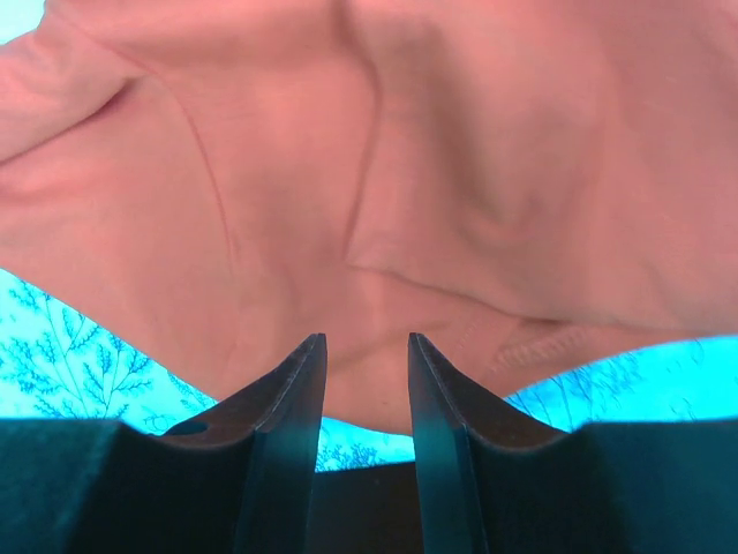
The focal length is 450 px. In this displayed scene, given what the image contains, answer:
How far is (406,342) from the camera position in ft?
0.70

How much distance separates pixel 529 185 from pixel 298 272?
0.346 ft

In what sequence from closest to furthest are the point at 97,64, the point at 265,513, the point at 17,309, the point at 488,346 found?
the point at 265,513, the point at 97,64, the point at 488,346, the point at 17,309

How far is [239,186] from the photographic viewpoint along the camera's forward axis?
194 mm

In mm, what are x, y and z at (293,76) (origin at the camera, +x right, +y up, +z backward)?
(-30, 80, -176)

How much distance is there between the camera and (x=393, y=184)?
18.6cm

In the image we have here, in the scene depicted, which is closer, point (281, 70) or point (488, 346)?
point (281, 70)

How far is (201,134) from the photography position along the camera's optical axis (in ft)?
0.62

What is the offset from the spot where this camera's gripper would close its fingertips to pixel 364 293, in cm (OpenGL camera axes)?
(-0.1, 1.4, -5.6)

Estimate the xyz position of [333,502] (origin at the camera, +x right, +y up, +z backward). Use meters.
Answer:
(-0.015, -0.095, -0.194)

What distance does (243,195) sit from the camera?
0.20 meters

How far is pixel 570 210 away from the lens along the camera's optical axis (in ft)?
0.60

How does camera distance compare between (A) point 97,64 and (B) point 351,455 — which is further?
(B) point 351,455

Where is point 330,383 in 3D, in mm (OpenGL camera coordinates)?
(-19, -50, -225)

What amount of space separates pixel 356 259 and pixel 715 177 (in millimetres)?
145

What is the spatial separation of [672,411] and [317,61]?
0.22 meters

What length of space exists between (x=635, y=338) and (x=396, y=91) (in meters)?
0.15

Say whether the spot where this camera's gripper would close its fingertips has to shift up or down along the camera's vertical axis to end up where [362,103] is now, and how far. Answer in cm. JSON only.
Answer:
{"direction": "up", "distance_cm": 8.9}

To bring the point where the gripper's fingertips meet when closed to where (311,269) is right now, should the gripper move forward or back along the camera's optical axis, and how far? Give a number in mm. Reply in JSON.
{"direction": "forward", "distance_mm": 55}

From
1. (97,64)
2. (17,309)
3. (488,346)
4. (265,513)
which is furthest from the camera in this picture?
(17,309)

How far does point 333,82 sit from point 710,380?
0.689 ft

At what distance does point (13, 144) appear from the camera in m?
0.18

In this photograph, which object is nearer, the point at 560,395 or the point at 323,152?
the point at 323,152

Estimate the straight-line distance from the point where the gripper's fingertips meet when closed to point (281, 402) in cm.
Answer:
6.5

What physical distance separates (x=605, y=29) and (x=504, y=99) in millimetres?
41

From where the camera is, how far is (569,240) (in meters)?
0.19

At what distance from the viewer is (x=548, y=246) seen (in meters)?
0.19
